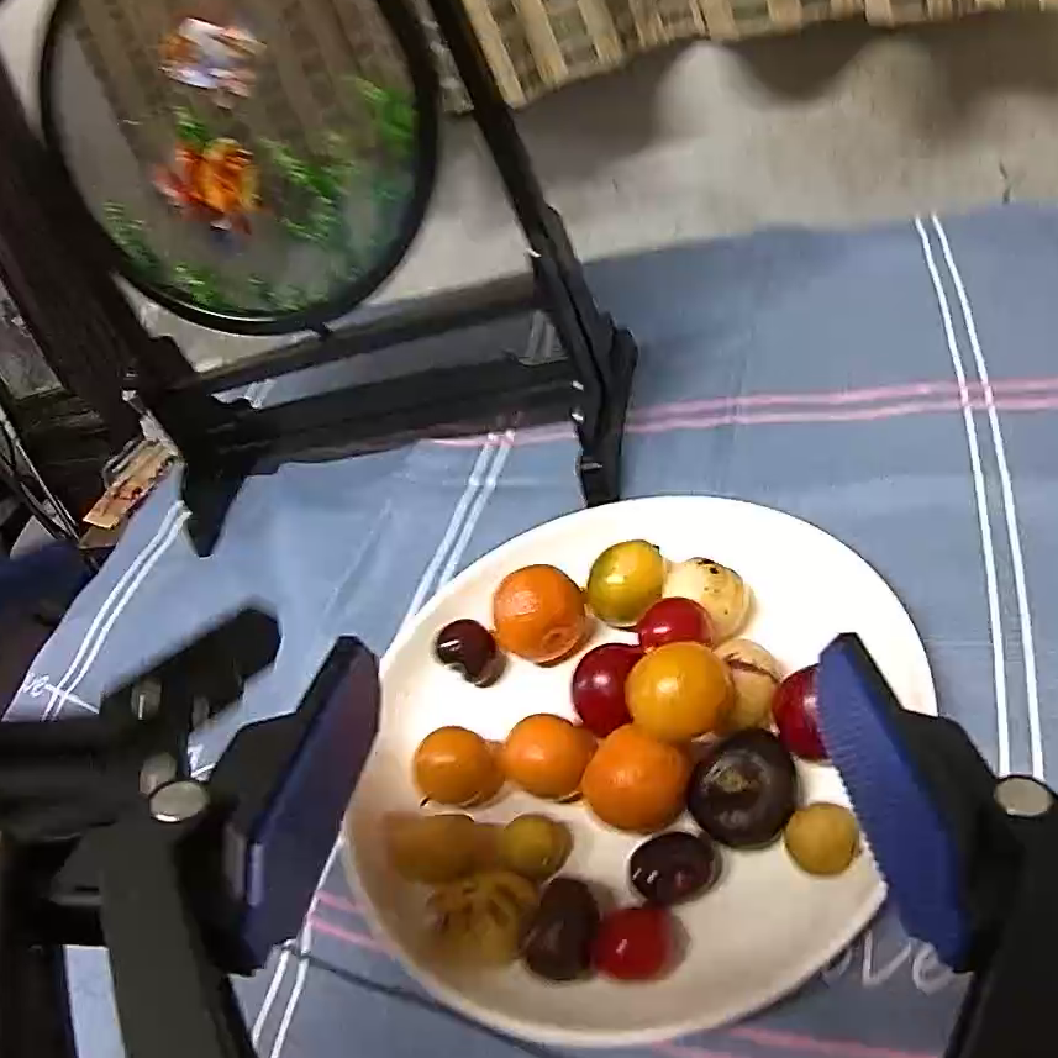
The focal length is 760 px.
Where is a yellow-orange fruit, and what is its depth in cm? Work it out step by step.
Location: (678, 690)
Edges: (629, 707), (730, 679)
Apparent span = sqrt((730 - 629)**2 + (707 - 679)**2) = 105 px
Real span ~ 4.0 cm
Depth = focal length * real span / apparent span = 760 * 4.0 / 105 = 29.0 cm
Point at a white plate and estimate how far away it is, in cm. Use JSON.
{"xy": [873, 598], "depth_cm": 29.9}
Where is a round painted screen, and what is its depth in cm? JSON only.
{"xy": [237, 110], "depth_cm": 37.3}
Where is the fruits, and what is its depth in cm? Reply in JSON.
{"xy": [614, 746], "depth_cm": 27.0}
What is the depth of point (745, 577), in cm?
34.6
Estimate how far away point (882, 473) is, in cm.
36.6
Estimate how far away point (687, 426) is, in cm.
45.2
